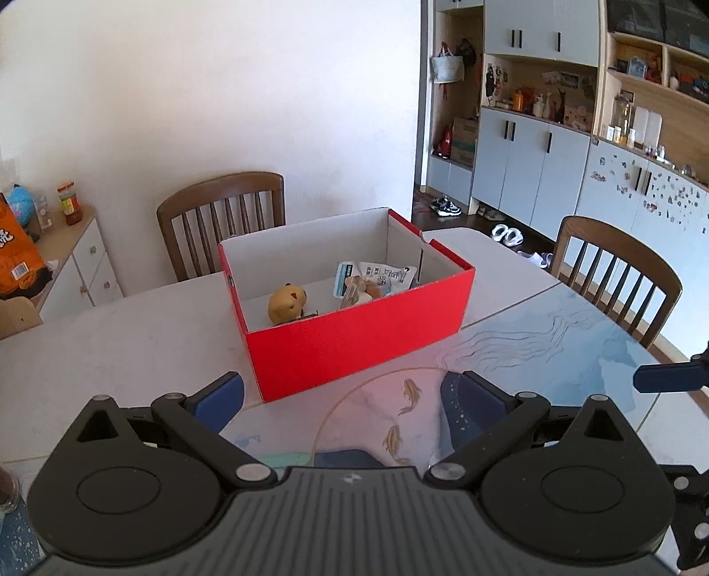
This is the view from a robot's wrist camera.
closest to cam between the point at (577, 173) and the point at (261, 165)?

The point at (261, 165).

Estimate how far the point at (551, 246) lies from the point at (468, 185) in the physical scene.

0.89 metres.

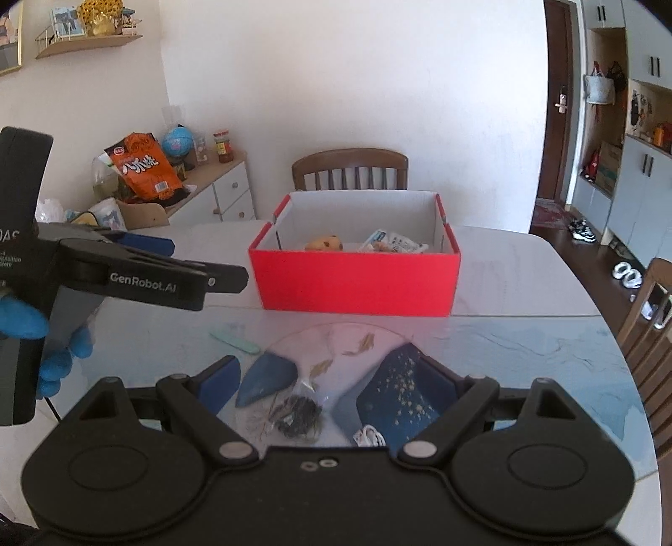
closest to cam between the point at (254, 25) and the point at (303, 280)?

The point at (303, 280).

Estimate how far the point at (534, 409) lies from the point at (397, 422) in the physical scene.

0.27 metres.

